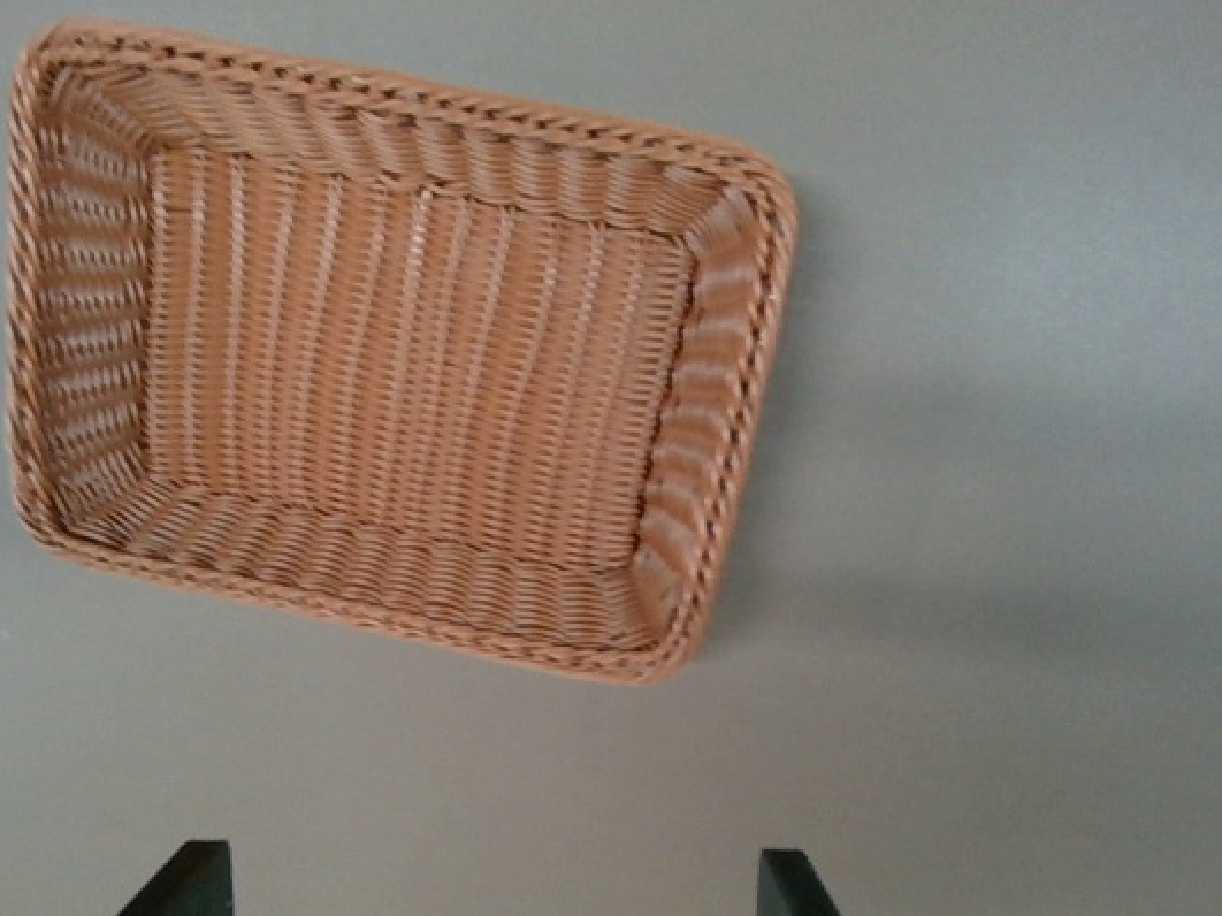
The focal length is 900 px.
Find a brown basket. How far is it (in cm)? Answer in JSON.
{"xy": [406, 346], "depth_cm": 45.4}
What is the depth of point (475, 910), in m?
0.554
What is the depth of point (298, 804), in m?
0.545
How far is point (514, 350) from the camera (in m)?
0.448
